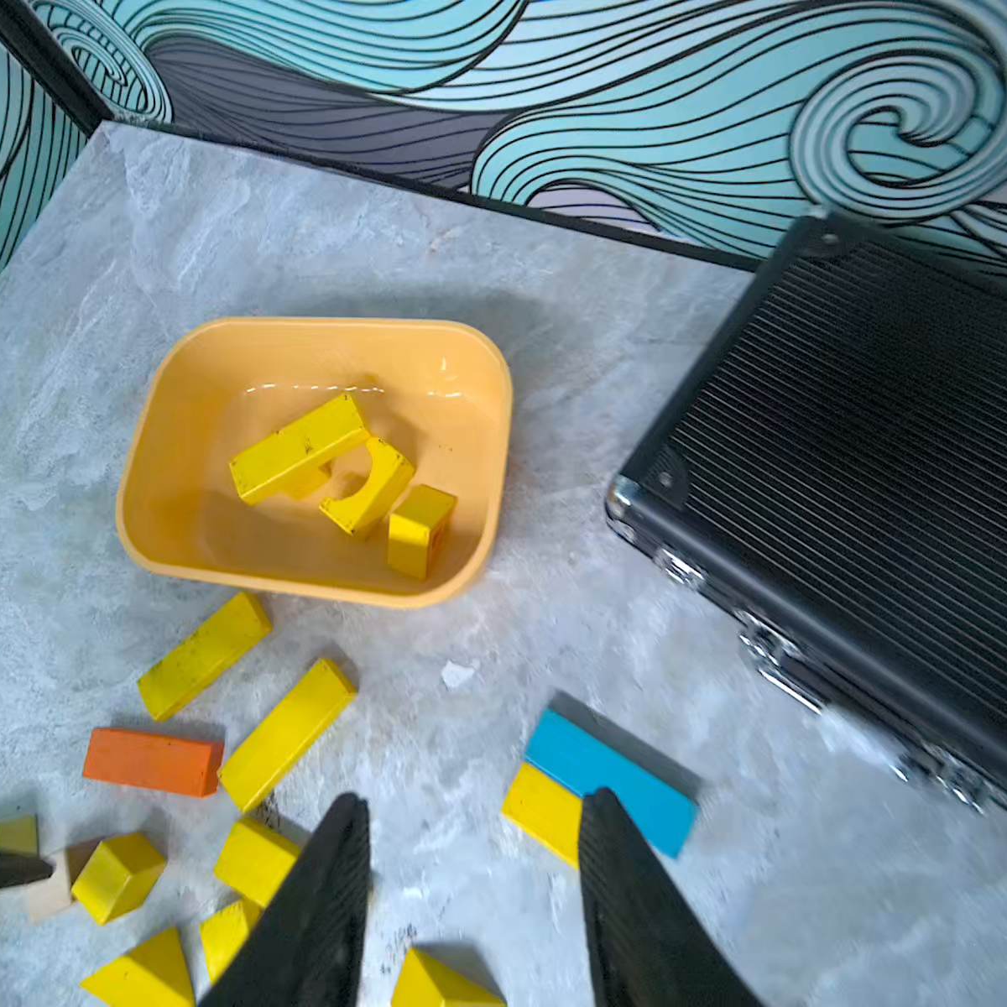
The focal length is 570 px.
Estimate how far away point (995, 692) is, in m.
0.24
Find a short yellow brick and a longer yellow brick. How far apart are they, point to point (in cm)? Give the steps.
Short yellow brick: at (258, 854), depth: about 32.2 cm
Longer yellow brick: at (297, 722), depth: about 34.2 cm
Gap across the image: about 6.6 cm
Depth gap = 34.2 - 32.2 = 2.0 cm
Straight-line distance = sqrt(gap across the image^2 + depth gap^2) = sqrt(6.6^2 + 2.0^2) = 6.9 cm
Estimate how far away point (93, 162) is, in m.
0.55
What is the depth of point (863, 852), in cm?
28.4
